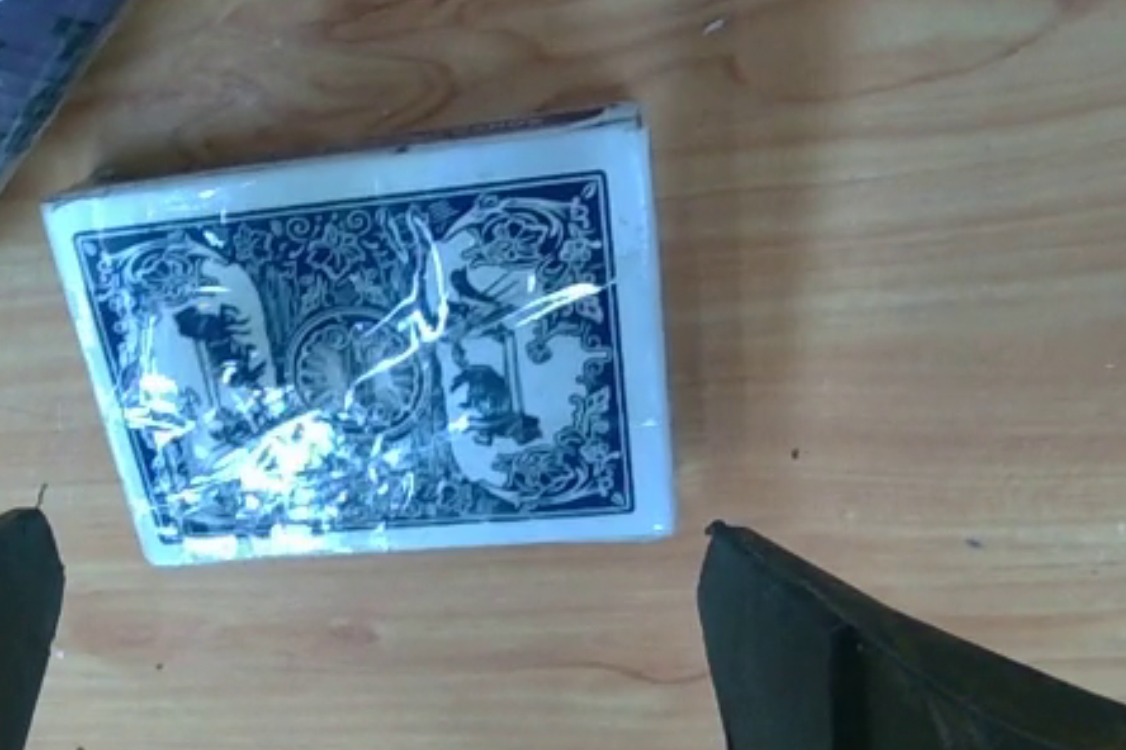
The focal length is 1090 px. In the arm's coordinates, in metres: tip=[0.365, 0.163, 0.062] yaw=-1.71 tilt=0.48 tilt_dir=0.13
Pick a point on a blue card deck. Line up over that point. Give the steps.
Blue card deck: pixel (371, 335)
Going straight down, the gripper lands at: (404, 458)
Gap right in the picture ≈ -0.005 m
Gap up in the picture ≈ 0.021 m
Picture right, in the arm's axes = (cos(yaw), sin(yaw)) = (cos(-1.71), sin(-1.71)) = (-0.139, -0.990)
Picture up, in the arm's axes = (-sin(yaw), cos(yaw)) = (0.990, -0.139)
Move = gap right × picture right + gap up × picture up = -0.005 × (-0.139, -0.990) + 0.021 × (0.990, -0.139) = (0.021, 0.002) m
Goal = tip + move = (0.365, 0.163) + (0.021, 0.002) = (0.386, 0.165) m
Length of the move = √(0.021² + 0.002²) = 0.021 m
Lined up before the move (within 0.02 m)? 0.021 ≥ 0.02, so no
